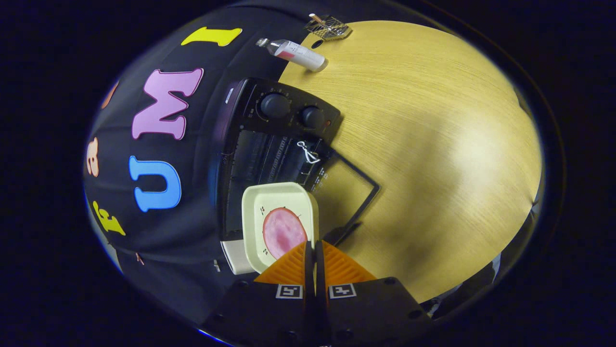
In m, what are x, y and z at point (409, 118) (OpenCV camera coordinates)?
(0.144, -0.105, 0.187)

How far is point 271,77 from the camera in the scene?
1.807ft

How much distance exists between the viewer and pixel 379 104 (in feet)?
0.721

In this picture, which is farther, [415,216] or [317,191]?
[317,191]

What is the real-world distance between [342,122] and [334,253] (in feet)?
0.854

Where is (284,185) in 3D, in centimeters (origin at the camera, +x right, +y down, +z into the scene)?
(-3.0, 0.7, 16.6)

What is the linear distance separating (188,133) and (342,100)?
0.641 meters

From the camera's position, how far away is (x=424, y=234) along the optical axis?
17.7 cm

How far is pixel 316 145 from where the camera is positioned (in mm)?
259

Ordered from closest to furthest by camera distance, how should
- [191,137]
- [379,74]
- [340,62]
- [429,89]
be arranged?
1. [429,89]
2. [379,74]
3. [340,62]
4. [191,137]

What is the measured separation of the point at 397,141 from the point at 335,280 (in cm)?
22.2

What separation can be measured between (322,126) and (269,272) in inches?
9.56

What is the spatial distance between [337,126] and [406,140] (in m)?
0.133

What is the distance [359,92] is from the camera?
245mm

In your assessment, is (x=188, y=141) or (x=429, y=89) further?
(x=188, y=141)

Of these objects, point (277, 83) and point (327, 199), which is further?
point (327, 199)

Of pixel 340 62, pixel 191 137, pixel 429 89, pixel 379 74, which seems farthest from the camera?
pixel 191 137

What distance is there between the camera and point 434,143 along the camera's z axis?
0.164m

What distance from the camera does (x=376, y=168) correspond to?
9.43 inches

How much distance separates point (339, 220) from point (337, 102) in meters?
0.275

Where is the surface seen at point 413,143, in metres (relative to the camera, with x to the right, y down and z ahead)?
(0.145, -0.060, 0.189)

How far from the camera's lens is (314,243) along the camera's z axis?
13.5 cm

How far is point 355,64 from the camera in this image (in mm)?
234
